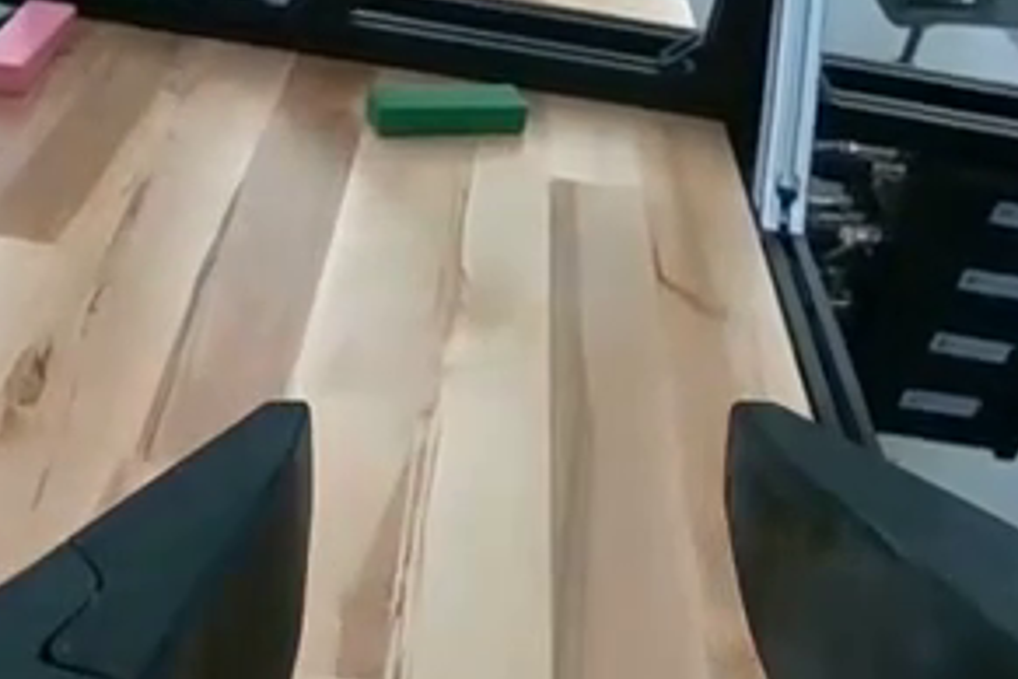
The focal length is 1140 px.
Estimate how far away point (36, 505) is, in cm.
32.3
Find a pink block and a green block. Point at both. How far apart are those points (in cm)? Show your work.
Pink block: pixel (12, 57), depth ≈ 51.5 cm
Green block: pixel (407, 110), depth ≈ 53.2 cm
Offset in the image plane ≈ 18.1 cm
Depth offset = 53.2 - 51.5 = 1.7 cm
Distance = sqrt(offset in the image plane^2 + depth offset^2) = sqrt(18.1^2 + 1.7^2) = 18.2 cm
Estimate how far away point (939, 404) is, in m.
0.659
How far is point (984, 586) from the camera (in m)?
0.070
